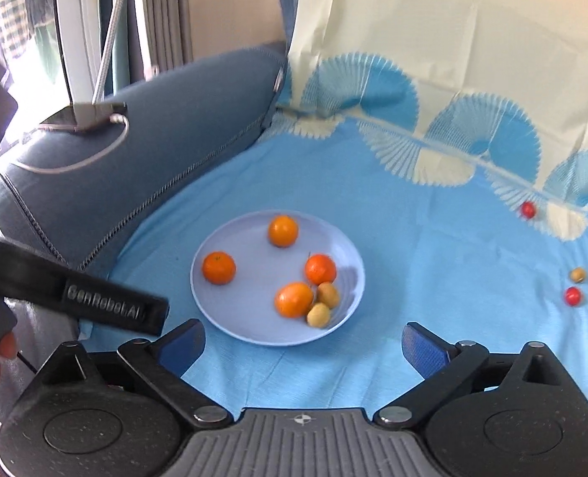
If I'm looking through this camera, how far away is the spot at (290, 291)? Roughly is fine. 32 cm
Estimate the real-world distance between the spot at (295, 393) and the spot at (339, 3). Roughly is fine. 71 cm
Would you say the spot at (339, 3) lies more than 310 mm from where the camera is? yep
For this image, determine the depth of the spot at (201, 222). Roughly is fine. 43 cm
